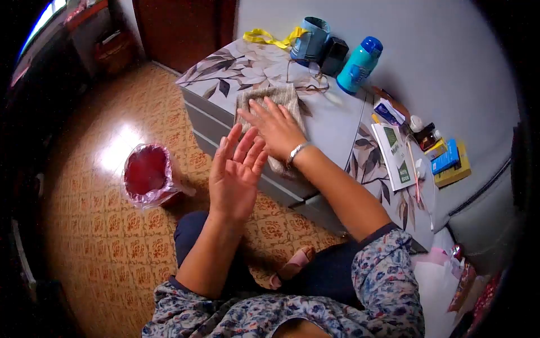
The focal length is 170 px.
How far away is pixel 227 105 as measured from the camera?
0.382m

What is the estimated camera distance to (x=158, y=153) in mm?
584

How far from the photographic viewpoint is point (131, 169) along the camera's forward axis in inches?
20.95

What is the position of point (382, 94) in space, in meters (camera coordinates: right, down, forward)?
(0.424, -0.250, 0.463)

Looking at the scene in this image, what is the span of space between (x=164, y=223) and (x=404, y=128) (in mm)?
1111

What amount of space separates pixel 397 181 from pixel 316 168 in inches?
11.78

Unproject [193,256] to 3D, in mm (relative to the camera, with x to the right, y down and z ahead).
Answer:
(-115, 151, 246)

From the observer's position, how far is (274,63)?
0.468m

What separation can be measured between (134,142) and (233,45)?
76.8 cm

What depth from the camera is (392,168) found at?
0.388 meters

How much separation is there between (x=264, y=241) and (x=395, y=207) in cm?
57.8

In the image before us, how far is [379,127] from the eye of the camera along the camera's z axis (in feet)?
1.401

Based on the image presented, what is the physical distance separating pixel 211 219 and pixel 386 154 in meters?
0.474

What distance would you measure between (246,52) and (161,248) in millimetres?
887

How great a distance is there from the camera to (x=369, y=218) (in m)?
0.249

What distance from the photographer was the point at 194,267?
23.9cm

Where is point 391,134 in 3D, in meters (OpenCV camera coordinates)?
(0.408, -0.101, 0.432)

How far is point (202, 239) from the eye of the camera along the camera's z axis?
251 mm
